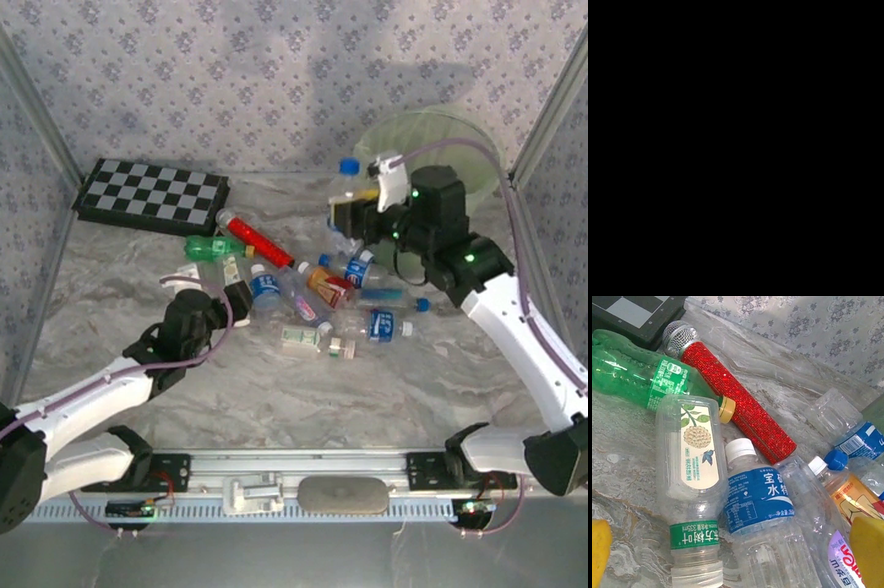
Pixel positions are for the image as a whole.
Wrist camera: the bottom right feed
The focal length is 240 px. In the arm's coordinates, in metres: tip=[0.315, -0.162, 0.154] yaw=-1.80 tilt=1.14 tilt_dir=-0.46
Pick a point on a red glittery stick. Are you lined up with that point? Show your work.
Red glittery stick: pixel (741, 405)
Spot straight below the gripper: (653, 575)
Offset right in the image: about 0.063 m
Offset up in the image: about 0.182 m
Image right, in the arm's axes = (cos(yaw), sin(yaw)) = (cos(-1.80), sin(-1.80)) = (-0.227, -0.974)
Image up, in the arm's axes = (-sin(yaw), cos(yaw)) = (0.974, -0.227)
Move = offset right * image right + offset up * image up = 0.063 * (-0.227, -0.974) + 0.182 * (0.974, -0.227) = (0.163, -0.103) m
Goal = tip + move = (0.315, -0.162) + (0.163, -0.103) = (0.478, -0.265) m
Length of the move = sqrt(0.163^2 + (-0.103)^2) = 0.193 m
Lined up (within 0.02 m)? 0.193 >= 0.02, so no
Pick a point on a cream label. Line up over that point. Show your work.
Cream label: pixel (697, 451)
Spot straight below the gripper: (653, 575)
Offset right in the image: about 0.006 m
Offset up in the image: about 0.085 m
Image right, in the arm's axes = (cos(yaw), sin(yaw)) = (cos(-1.80), sin(-1.80)) = (-0.227, -0.974)
Image up, in the arm's axes = (-sin(yaw), cos(yaw)) = (0.974, -0.227)
Move = offset right * image right + offset up * image up = 0.006 * (-0.227, -0.974) + 0.085 * (0.974, -0.227) = (0.081, -0.025) m
Goal = tip + move = (0.315, -0.162) + (0.081, -0.025) = (0.396, -0.187) m
Length of the move = sqrt(0.081^2 + (-0.025)^2) = 0.085 m
Already lined up (within 0.02 m)? 0.085 >= 0.02, so no
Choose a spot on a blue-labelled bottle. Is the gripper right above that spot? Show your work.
Blue-labelled bottle: pixel (762, 503)
Spot straight below the gripper: (653, 575)
Offset right in the image: about 0.068 m
Offset up in the image: about 0.052 m
Image right, in the arm's axes = (cos(yaw), sin(yaw)) = (cos(-1.80), sin(-1.80)) = (-0.227, -0.974)
Image up, in the arm's axes = (-sin(yaw), cos(yaw)) = (0.974, -0.227)
Move = offset right * image right + offset up * image up = 0.068 * (-0.227, -0.974) + 0.052 * (0.974, -0.227) = (0.035, -0.078) m
Goal = tip + move = (0.315, -0.162) + (0.035, -0.078) = (0.350, -0.240) m
Length of the move = sqrt(0.035^2 + (-0.078)^2) = 0.085 m
Lined up (within 0.02 m)? 0.085 >= 0.02, so no
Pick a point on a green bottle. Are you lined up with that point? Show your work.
Green bottle: pixel (638, 375)
Spot straight below the gripper: (653, 575)
Offset right in the image: about -0.056 m
Offset up in the image: about 0.157 m
Image right, in the arm's axes = (cos(yaw), sin(yaw)) = (cos(-1.80), sin(-1.80)) = (-0.227, -0.974)
Image up, in the arm's axes = (-sin(yaw), cos(yaw)) = (0.974, -0.227)
Move = offset right * image right + offset up * image up = -0.056 * (-0.227, -0.974) + 0.157 * (0.974, -0.227) = (0.166, 0.019) m
Goal = tip + move = (0.315, -0.162) + (0.166, 0.019) = (0.481, -0.143) m
Length of the move = sqrt(0.166^2 + 0.019^2) = 0.167 m
Lined up (within 0.02 m)? 0.167 >= 0.02, so no
